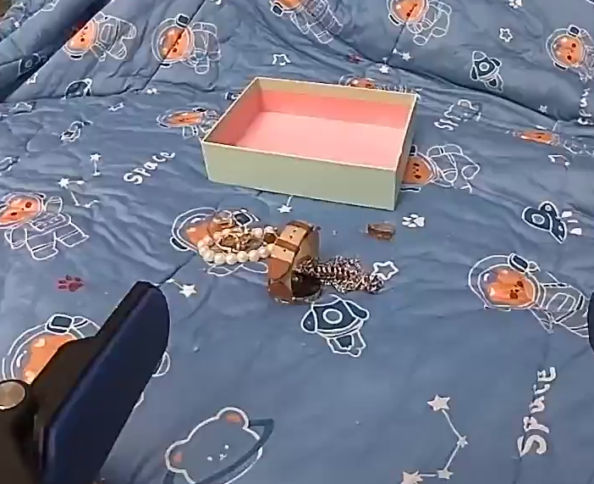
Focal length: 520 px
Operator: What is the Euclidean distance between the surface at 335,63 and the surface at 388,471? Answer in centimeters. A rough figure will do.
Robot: About 64 cm.
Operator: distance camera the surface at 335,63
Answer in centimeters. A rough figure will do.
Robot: About 76 cm.
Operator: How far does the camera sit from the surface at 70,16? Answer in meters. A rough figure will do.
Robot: About 0.69 m.
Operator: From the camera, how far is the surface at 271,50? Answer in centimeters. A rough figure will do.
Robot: About 76 cm.
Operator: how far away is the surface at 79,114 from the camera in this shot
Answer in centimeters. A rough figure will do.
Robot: About 66 cm.
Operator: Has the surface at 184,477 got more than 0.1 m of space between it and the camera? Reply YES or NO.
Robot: YES.
